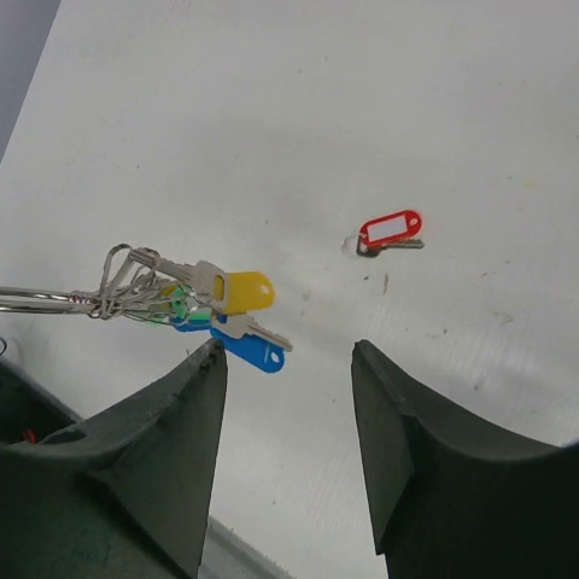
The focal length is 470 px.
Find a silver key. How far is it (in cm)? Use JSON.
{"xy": [241, 325], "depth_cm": 23.8}
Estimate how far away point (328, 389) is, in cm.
36.4
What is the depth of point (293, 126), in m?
0.428
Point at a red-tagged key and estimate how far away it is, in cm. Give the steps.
Pixel: (401, 226)
Endpoints: (360, 238), (421, 219)
Size in pixels = √((421 − 360)² + (238 − 219)²) = 64 px
Physical size ≈ 4.8 cm
Distance from the camera = focal length × physical size / size in pixels = 470 × 4.8 / 64 = 35.2 cm
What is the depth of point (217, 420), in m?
0.129
